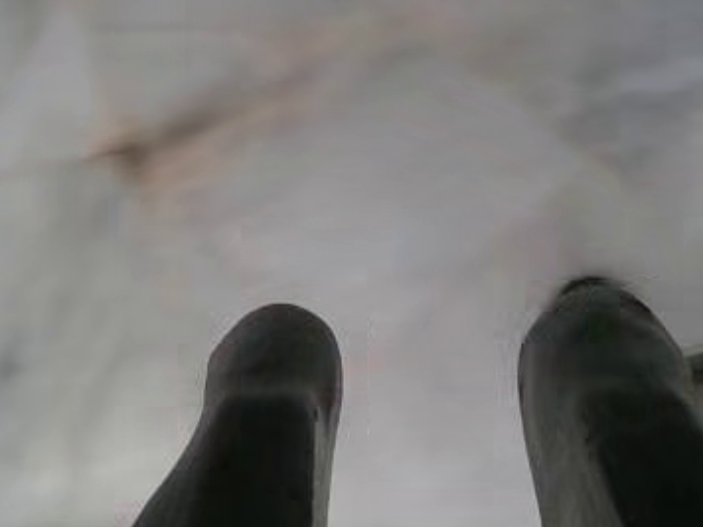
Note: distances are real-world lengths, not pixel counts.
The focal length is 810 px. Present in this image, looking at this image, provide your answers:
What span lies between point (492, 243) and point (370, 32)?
0.600 ft

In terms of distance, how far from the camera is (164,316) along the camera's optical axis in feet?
2.15

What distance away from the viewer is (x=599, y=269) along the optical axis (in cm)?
60.5

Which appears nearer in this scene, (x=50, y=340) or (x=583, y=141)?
(x=583, y=141)

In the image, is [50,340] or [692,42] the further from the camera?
[50,340]

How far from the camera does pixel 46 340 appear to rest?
2.238 ft

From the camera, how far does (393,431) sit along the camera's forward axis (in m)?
0.63

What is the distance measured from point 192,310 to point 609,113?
35.5 cm

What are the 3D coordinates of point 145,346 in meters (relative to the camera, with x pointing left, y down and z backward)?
(0.168, 0.069, -0.662)

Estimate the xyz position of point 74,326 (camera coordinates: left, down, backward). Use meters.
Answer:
(0.230, 0.054, -0.674)

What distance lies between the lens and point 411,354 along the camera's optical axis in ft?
2.06

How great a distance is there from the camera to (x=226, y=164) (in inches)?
25.15

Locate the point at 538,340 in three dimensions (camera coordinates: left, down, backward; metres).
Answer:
(-0.024, 0.010, -0.103)

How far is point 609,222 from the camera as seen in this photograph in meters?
0.60

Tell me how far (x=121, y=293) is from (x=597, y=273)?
0.38 meters

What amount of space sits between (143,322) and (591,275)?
35.7 centimetres

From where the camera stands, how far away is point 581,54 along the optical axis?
0.60 m

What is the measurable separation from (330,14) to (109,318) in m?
0.30

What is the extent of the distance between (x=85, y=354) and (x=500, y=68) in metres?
0.40

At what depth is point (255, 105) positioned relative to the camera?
0.63 meters
